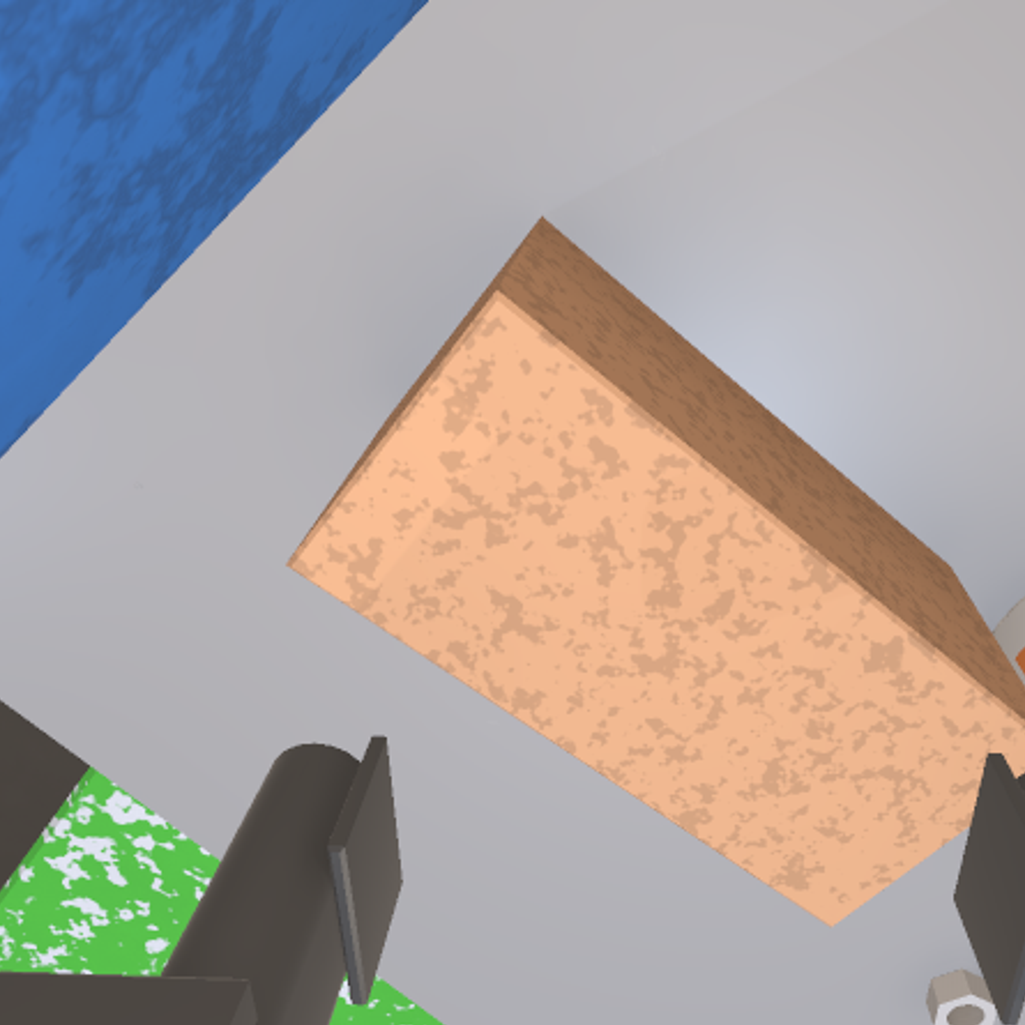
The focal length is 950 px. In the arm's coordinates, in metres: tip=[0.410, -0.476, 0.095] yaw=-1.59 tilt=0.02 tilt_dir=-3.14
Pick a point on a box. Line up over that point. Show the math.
Box: pixel (676, 588)
Where the gripper would land: (671, 663)
Error right in the picture ≈ 0.001 m
Error up in the picture ≈ 0.013 m
Picture right, in the arm's axes = (cos(yaw), sin(yaw)) = (cos(-1.59), sin(-1.59)) = (-0.019, -1.000)
Picture up, in the arm's axes = (-sin(yaw), cos(yaw)) = (1.000, -0.019)
Move = error right · picture right + error up · picture up = 0.001 · (-0.019, -1.000) + 0.013 · (1.000, -0.019) = (0.013, -0.001) m
Target = tip + move = (0.410, -0.476) + (0.013, -0.001) = (0.423, -0.477) m
Length of the move = √(0.013² + (-0.001)²) = 0.013 m
Lined up to begin with (within 0.02 m)? 0.013 < 0.02, so yes
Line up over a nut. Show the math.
Nut: pixel (961, 1005)
Where the gripper would land: (671, 663)
Error right in the picture ≈ 0.092 m
Error up in the picture ≈ -0.156 m
Picture right, in the arm's axes = (cos(yaw), sin(yaw)) = (cos(-1.59), sin(-1.59)) = (-0.019, -1.000)
Picture up, in the arm's axes = (-sin(yaw), cos(yaw)) = (1.000, -0.019)
Move = error right · picture right + error up · picture up = 0.092 · (-0.019, -1.000) + (-0.156) · (1.000, -0.019) = (-0.158, -0.089) m
Target = tip + move = (0.410, -0.476) + (-0.158, -0.089) = (0.252, -0.565) m
Length of the move = √((-0.158)² + (-0.089)²) = 0.181 m
Lined up to begin with (within 0.02 m)? 0.181 ≥ 0.02, so no
